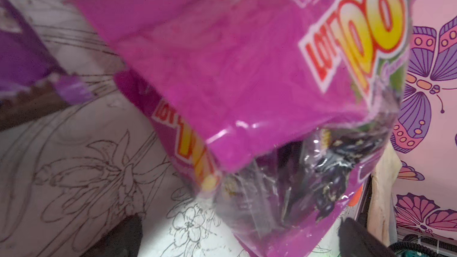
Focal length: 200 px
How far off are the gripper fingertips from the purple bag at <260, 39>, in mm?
82 mm

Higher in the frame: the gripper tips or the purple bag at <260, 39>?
the purple bag at <260, 39>

